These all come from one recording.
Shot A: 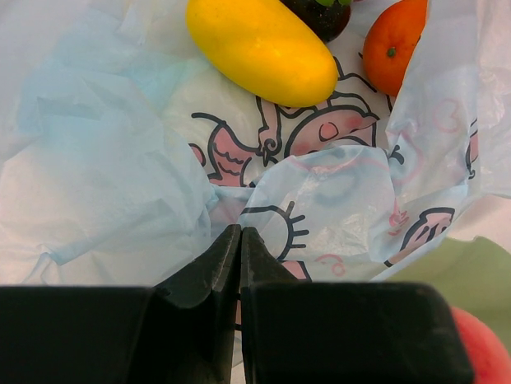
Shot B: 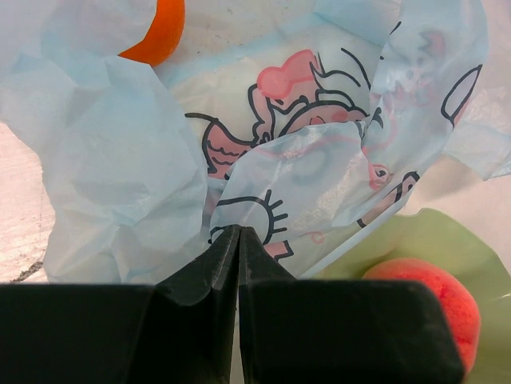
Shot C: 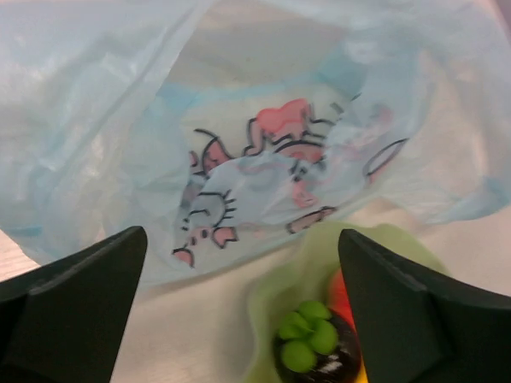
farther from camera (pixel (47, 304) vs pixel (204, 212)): Pixel (204, 212)
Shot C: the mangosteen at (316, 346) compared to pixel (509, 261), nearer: The mangosteen at (316, 346)
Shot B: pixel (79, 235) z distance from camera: 6.2 inches
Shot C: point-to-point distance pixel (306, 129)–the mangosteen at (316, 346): 8.4 inches
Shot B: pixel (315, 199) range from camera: 6.8 inches
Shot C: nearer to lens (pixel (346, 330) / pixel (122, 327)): Pixel (122, 327)
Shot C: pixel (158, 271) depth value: 9.3 inches
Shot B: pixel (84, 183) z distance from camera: 6.1 inches
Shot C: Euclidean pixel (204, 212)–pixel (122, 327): 5.1 inches
